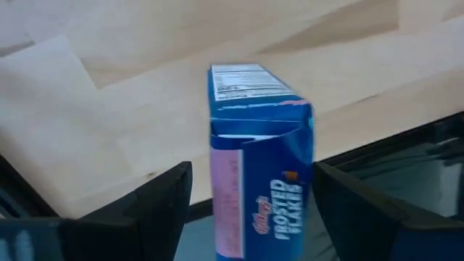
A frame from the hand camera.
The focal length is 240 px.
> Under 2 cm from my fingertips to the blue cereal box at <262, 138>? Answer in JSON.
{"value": false}
